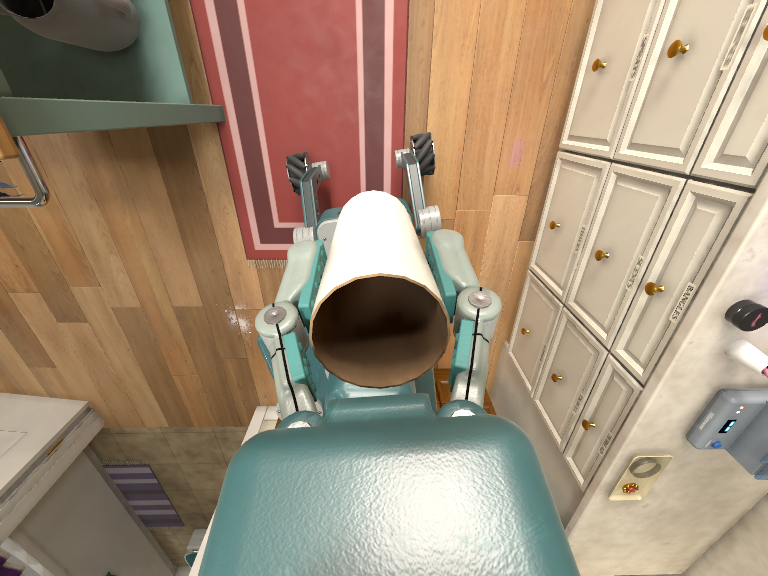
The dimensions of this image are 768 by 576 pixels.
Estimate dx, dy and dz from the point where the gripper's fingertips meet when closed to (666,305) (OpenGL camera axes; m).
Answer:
(0.611, -0.046, -0.563)

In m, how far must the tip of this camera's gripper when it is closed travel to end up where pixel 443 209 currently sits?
1.221

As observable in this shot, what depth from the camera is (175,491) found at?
7.203 feet

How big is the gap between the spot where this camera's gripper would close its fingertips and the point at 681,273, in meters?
0.809

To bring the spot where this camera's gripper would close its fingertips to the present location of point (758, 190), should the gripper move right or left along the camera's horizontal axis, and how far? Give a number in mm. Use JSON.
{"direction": "right", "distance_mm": 601}

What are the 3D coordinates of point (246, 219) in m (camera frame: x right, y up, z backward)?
(-0.552, 0.275, -1.274)

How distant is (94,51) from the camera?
0.855m

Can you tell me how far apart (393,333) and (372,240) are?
0.041 metres

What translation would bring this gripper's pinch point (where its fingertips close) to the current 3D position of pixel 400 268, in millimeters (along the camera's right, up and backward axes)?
(7, -3, 32)

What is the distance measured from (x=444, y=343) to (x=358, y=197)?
98 mm

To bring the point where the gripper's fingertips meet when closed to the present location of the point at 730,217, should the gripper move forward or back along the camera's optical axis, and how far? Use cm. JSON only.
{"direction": "forward", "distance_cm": 43.7}

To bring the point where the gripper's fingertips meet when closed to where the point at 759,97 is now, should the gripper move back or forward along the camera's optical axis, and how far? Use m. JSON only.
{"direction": "forward", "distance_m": 0.396}

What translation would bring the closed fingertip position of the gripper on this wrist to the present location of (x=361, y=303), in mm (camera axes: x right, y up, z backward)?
(-8, -15, -25)

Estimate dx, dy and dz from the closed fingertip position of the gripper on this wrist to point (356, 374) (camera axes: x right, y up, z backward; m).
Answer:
(-0.006, -0.037, 0.015)

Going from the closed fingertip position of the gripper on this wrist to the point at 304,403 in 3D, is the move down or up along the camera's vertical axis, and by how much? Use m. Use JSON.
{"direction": "down", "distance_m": 0.037}

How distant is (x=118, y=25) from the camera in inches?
30.28

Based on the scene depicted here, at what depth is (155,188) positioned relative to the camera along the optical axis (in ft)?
3.981

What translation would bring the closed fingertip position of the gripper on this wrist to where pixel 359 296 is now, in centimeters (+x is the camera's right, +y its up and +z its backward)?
(-0.9, -1.2, -3.0)

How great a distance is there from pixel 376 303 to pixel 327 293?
0.064 m

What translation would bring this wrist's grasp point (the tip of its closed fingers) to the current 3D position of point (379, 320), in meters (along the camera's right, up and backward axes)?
(0.001, -0.022, -0.016)
